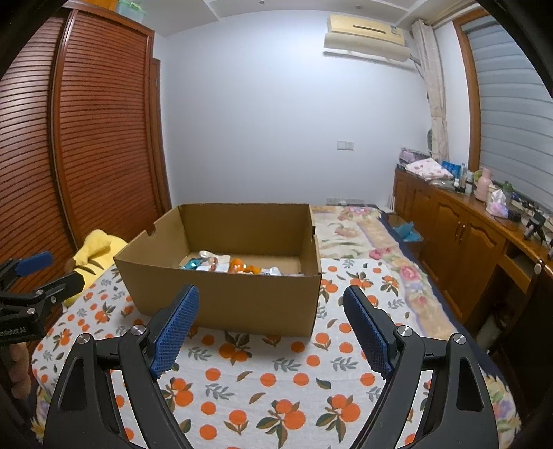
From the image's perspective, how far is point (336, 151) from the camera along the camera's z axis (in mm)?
1981

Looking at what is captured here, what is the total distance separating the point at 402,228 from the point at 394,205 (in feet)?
1.74

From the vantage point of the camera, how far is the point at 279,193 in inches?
88.27

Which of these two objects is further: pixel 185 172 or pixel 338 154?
pixel 185 172

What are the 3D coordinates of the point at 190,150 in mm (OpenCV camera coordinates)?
(-878, -866, 2099)

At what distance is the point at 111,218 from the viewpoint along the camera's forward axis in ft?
2.83

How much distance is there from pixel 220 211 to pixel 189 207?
0.262ft

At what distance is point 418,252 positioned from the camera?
151.0cm

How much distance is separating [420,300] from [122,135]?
1.61 meters

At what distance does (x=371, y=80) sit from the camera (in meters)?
1.58

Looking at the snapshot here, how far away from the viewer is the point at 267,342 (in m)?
0.28

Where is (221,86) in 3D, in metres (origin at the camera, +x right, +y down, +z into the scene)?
(-0.510, -1.449, 1.767)

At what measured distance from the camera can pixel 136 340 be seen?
6.4 centimetres

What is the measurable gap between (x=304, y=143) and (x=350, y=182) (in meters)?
0.64

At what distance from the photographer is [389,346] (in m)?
0.06

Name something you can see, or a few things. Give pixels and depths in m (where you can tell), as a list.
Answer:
- orange-print bed cover (262,380): 0.225 m
- open cardboard box (224,297): 0.261 m
- wooden sideboard (459,228)
- floral quilt (359,228): 1.223 m
- yellow plush toy (93,256): 0.573 m

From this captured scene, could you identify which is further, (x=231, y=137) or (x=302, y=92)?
(x=231, y=137)

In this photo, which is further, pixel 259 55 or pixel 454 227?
pixel 259 55
